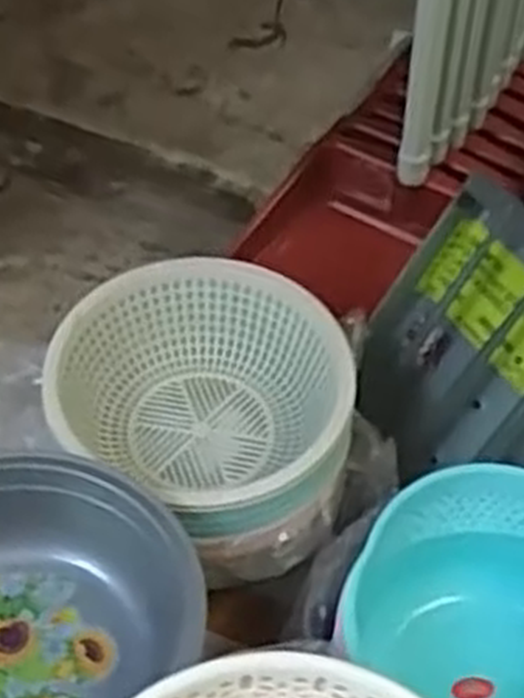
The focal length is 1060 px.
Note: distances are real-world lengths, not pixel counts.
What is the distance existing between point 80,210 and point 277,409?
0.94 m

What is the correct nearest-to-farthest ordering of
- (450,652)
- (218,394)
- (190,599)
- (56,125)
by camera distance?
(190,599) < (450,652) < (218,394) < (56,125)

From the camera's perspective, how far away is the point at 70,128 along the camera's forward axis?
194.1 cm

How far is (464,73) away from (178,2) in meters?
1.12

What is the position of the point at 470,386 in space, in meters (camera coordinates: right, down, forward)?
(0.179, 0.033, 0.913)

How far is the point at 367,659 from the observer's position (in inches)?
30.66

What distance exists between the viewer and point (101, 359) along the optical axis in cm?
87.4

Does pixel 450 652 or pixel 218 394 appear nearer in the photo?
pixel 450 652

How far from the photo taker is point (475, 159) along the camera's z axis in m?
1.18

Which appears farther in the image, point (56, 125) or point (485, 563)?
point (56, 125)

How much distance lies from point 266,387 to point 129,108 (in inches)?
44.32

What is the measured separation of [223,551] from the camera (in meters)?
0.79

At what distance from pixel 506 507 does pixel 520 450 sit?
0.10 m

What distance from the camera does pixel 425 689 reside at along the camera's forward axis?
2.574ft

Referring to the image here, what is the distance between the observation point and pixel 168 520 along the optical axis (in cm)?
70.5

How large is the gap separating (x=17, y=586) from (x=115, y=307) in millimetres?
250

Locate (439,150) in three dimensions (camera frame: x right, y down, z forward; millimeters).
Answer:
(182, -202, 1116)

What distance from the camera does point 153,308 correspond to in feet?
2.96

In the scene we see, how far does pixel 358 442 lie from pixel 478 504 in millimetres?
130

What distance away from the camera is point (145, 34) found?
1965 millimetres

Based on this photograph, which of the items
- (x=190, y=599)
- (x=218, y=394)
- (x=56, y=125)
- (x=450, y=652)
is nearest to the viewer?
(x=190, y=599)

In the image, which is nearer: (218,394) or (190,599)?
(190,599)

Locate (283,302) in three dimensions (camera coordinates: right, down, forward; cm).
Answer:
(1.8, -3.8, 90.2)
